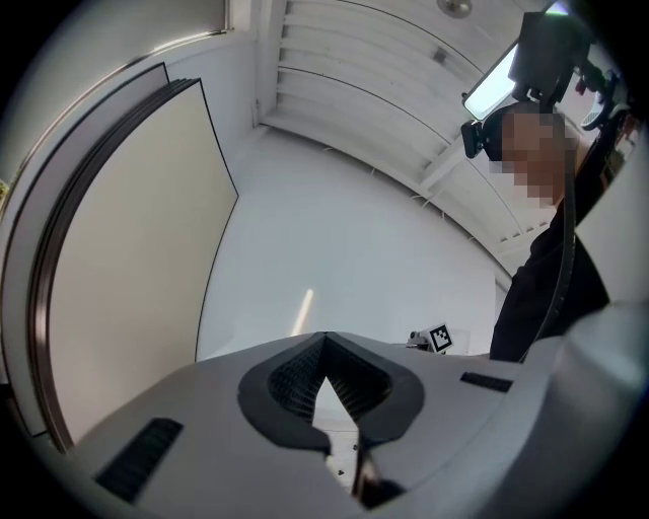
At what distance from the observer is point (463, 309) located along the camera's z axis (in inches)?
57.86

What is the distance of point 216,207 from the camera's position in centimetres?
86.5

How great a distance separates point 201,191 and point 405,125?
181.2 cm

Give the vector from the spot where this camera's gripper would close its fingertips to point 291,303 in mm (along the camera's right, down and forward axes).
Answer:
(-243, 269, 939)

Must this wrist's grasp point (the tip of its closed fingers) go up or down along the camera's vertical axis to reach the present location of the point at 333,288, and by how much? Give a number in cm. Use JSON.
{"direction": "down", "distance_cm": 17.7}

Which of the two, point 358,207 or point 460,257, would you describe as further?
point 460,257

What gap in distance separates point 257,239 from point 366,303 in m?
0.997

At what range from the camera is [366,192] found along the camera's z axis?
1523 millimetres

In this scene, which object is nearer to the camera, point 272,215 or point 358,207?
point 272,215

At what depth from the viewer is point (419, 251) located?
148.4cm

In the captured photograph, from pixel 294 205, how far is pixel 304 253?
0.449m

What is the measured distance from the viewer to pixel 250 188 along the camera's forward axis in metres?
1.214

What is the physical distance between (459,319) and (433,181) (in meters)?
1.635

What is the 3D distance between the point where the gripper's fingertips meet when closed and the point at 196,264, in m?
1.015

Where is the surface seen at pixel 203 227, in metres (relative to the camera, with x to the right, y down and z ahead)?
(-0.728, -0.185, 0.771)

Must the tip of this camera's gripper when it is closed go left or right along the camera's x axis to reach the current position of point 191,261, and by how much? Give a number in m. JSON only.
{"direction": "left", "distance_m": 0.765}

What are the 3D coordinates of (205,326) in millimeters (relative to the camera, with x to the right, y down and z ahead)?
(-819, 472, 844)

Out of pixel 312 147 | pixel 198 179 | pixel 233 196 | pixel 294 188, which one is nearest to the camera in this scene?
pixel 198 179

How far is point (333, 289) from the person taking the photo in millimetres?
1154

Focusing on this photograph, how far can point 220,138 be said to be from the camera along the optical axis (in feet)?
3.286

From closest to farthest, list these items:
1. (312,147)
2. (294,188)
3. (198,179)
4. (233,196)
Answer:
(198,179) < (233,196) < (294,188) < (312,147)

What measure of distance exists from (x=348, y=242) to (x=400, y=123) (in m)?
1.333

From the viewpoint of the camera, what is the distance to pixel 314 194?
1.354 m

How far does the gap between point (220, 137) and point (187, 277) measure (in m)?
1.239

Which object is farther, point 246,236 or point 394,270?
point 394,270

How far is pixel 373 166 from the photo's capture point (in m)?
1.517

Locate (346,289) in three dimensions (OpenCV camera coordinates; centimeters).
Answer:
(16.9, 24.4, 117.9)
